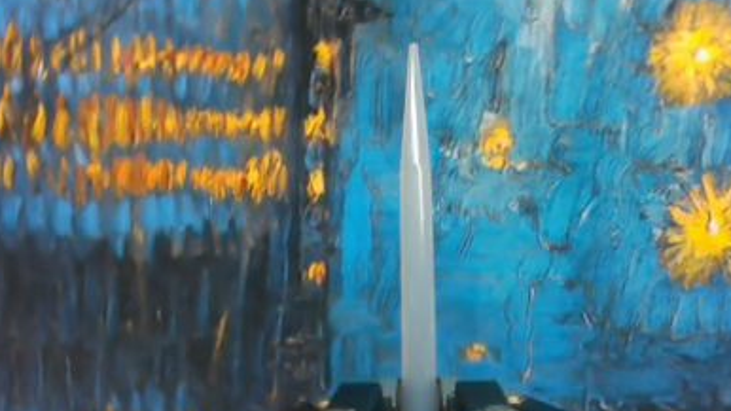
Question: Camera-to-point at [42, 362] range?
A. 85.6 centimeters
B. 54.4 centimeters
Answer: B.

Question: What depth does the camera see the point at [374, 245] at?
A. 26.8 centimeters
B. 47.6 centimeters
Answer: B.

Question: Depth estimate for the point at [508, 63], please.
A. 42.6 centimeters
B. 71.4 centimeters
Answer: A.

Question: Can you tell how far the point at [307, 205] is from the camera?
A. 83.5 centimeters
B. 47.4 centimeters
Answer: B.

Question: Give the depth of the point at [512, 201] relative to the camera.
A. 122.1 centimeters
B. 45.2 centimeters
C. 200.7 centimeters
D. 74.3 centimeters
Answer: B.

Question: distance from camera to the point at [688, 148]?
A. 23.4 centimeters
B. 42.5 centimeters
Answer: B.

Question: How far is the point at [478, 4] from where the picture was taken?
A. 29.1 centimeters
B. 41.8 centimeters
Answer: B.

